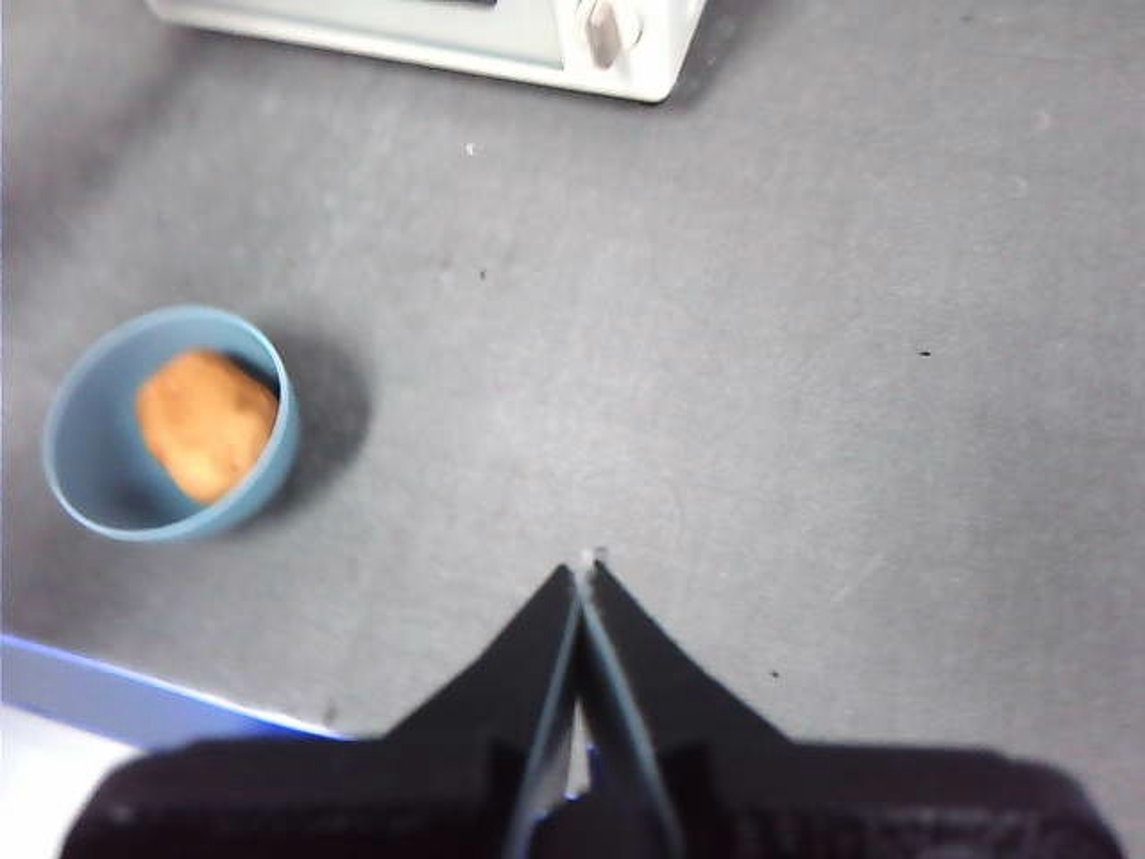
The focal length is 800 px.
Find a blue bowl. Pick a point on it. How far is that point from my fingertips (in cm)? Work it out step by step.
Where the fingertips would meet: pixel (586, 582), depth ≈ 13.4 cm
Blue bowl: pixel (104, 478), depth ≈ 41.2 cm
Forward = object depth − fingertip depth = 41.2 − 13.4 = 27.8 cm
Right of the fingertips ≈ -24.5 cm
Down from the fingertips ≈ 0.1 cm
Distance = √(forward² + right² + down²) = √(27.8² + (-24.5)² + 0.1²) = 37.1 cm
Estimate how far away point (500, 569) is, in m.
0.402
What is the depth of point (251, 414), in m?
0.393
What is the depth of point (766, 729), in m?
0.082
